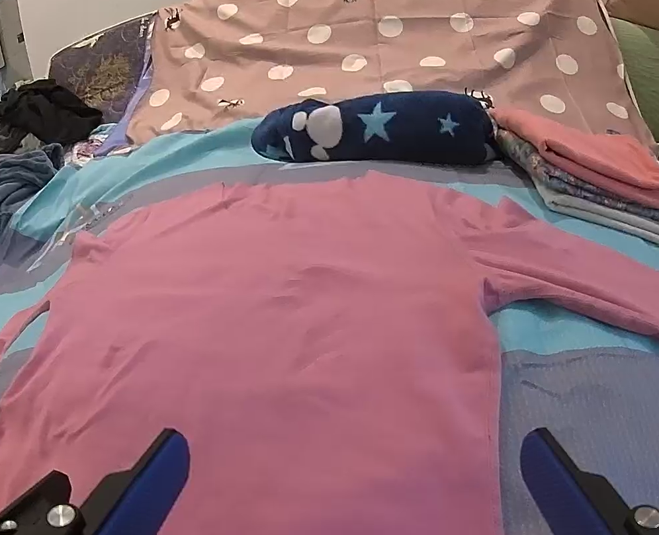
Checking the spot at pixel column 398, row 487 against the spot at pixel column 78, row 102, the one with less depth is the spot at pixel column 398, row 487.
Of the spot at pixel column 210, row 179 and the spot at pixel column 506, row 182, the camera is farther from the spot at pixel column 210, row 179.
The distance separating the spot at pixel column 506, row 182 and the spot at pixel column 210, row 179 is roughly 15.1 inches.
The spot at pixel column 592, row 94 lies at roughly 33.6 inches from the camera.
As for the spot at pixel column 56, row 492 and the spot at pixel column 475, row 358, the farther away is the spot at pixel column 475, row 358.
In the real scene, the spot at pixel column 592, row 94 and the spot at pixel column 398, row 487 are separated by 44.0 inches, point to point.
